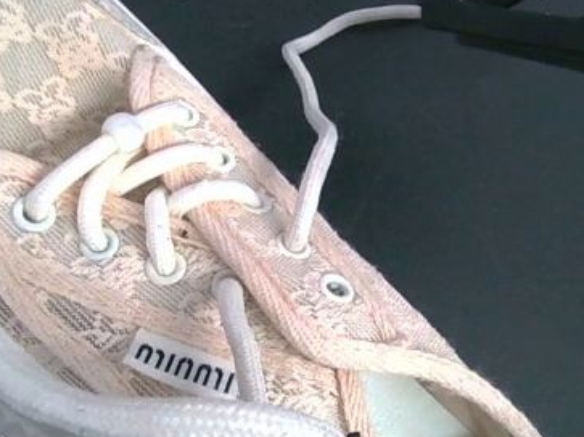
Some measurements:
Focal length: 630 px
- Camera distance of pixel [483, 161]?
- Approximately 29.3 cm.
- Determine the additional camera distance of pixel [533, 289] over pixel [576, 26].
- Approximately 9.2 cm.
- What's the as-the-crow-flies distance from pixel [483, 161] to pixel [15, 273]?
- Approximately 21.6 cm.
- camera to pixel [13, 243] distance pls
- Approximately 14.9 cm.
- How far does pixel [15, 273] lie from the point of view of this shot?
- Approximately 14.5 cm.
